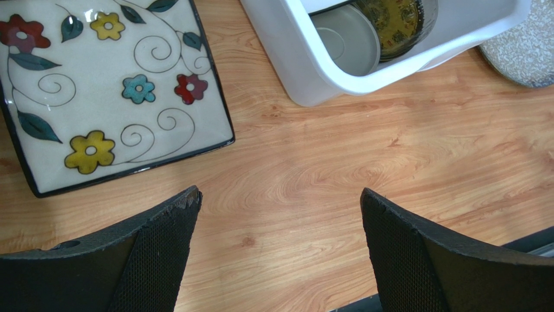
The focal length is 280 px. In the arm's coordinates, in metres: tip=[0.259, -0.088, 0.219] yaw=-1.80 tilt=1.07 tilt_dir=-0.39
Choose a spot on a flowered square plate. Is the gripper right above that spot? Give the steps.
Flowered square plate: pixel (114, 108)
Going straight down, the gripper lands at: (232, 202)
Gap right in the picture ~ -0.138 m
Gap up in the picture ~ 0.101 m
Picture right, in the arm's axes = (cos(yaw), sin(yaw)) = (cos(-1.80), sin(-1.80)) = (-0.227, -0.974)
Picture up, in the arm's axes = (-sin(yaw), cos(yaw)) = (0.974, -0.227)
Move = gap right * picture right + gap up * picture up = -0.138 * (-0.227, -0.974) + 0.101 * (0.974, -0.227) = (0.130, 0.111) m
Goal = tip + move = (0.259, -0.088) + (0.130, 0.111) = (0.389, 0.023) m
Length of the move = sqrt(0.130**2 + 0.111**2) = 0.171 m
Lined up (within 0.02 m)? 0.171 >= 0.02, so no
